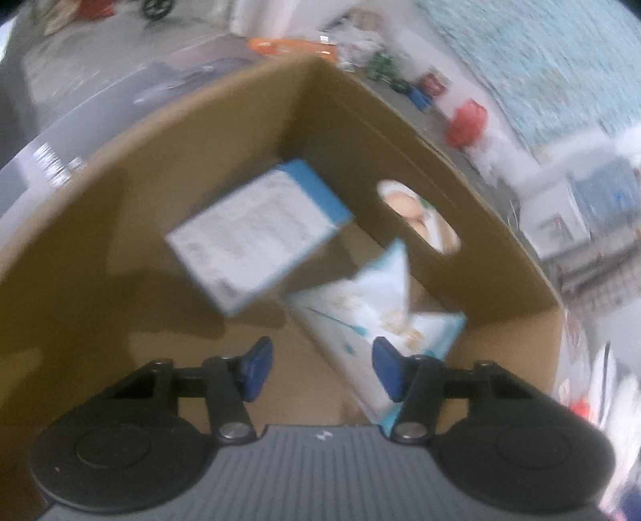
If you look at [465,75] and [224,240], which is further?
[465,75]

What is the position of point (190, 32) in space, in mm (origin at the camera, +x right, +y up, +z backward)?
(-606, 1093, -921)

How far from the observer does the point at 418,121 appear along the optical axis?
129.4 centimetres

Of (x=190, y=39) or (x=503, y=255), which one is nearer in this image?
(x=503, y=255)

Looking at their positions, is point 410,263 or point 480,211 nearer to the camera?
point 480,211

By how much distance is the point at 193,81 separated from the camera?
1.015 ft

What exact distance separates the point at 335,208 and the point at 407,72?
158.1cm

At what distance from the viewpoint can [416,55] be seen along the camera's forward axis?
123.2cm

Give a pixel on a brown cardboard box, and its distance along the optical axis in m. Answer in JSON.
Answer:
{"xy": [120, 209], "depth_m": 0.114}

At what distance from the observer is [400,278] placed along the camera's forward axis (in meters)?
0.22

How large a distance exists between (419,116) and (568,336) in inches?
50.01

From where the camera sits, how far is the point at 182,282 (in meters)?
0.19

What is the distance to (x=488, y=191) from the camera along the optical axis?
54.04 inches

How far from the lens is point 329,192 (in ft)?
0.83

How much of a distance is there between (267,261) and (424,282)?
15.4 centimetres

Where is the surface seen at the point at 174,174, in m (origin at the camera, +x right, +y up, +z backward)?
(-0.078, 0.053, -0.138)

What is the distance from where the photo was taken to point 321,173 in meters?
0.25

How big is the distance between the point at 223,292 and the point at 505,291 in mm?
230
